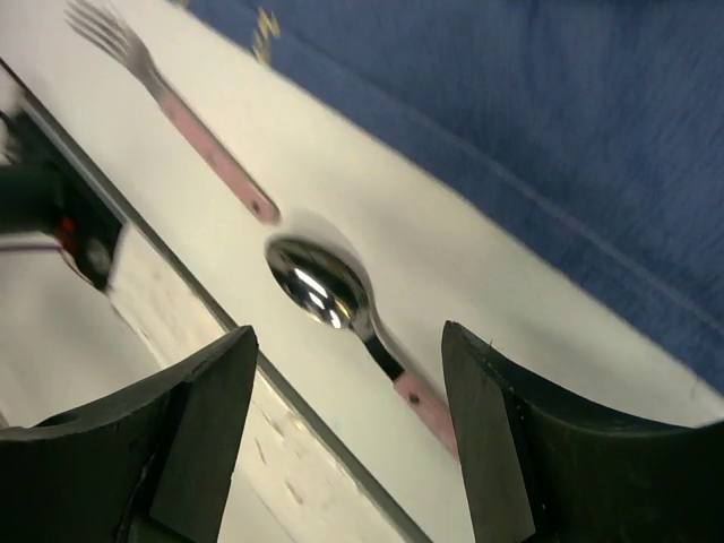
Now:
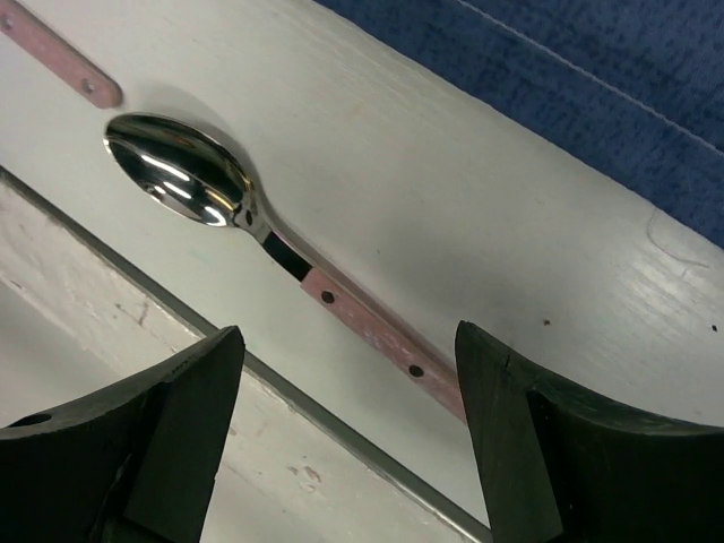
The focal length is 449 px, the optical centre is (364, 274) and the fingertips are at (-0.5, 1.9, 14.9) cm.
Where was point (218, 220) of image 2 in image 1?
[336, 323]
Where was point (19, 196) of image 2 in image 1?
[172, 268]
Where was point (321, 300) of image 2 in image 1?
[408, 400]
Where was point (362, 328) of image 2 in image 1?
[439, 430]
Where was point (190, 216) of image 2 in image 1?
[316, 317]
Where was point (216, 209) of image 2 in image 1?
[337, 315]
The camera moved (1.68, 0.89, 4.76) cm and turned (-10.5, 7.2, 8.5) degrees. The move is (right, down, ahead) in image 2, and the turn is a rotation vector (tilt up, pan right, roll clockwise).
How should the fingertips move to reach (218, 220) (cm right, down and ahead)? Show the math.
Match in image 1: (336, 323)
Lens distortion: small
Without the rotation = (336, 323) rotated by (10.5, -7.2, -8.5) degrees = (280, 249)
Disparity in x = 280 - 218 = 62 px
Pixels from centre = 280 - 364 = -84 px
Depth = (focal length * move right - pixels from centre * move ahead) / disparity = (449 * 1.68 - (-84) * 4.76) / 62 = (754.32 - (-399.84)) / 62 = 1154.16 / 62 = 18.6 cm
Right of the camera = (x - centre x) * depth / focal length = (218 - 364) * 18.6 / 449 = -6.0 cm
Down from the camera = (y - centre y) * depth / focal length = (220 - 274) * 18.6 / 449 = -2.2 cm
From the fingertips = (right, down, depth) - fingertips = (-6.0, -2.2, 18.6) - (-0.5, 1.9, 14.9) = (-5.5, -4.1, 3.7) cm
Between the fingers? no
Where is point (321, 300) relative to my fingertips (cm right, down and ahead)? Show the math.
Match in image 1: (408, 400)
Lens distortion: small
Without the rotation = (408, 400) rotated by (10.5, -7.2, -8.5) degrees = (362, 311)
Disparity in x = 362 - 321 = 41 px
Pixels from centre = 362 - 364 = -2 px
Depth = (focal length * move right - pixels from centre * move ahead) / disparity = (449 * 1.68 - (-2) * 4.76) / 41 = (754.32 - (-9.52)) / 41 = 763.84 / 41 = 18.6 cm
Right of the camera = (x - centre x) * depth / focal length = (321 - 364) * 18.6 / 449 = -1.8 cm
Down from the camera = (y - centre y) * depth / focal length = (300 - 274) * 18.6 / 449 = 1.1 cm
From the fingertips = (right, down, depth) - fingertips = (-1.8, 1.1, 18.6) - (-0.5, 1.9, 14.9) = (-1.3, -0.8, 3.7) cm
Between the fingers? no
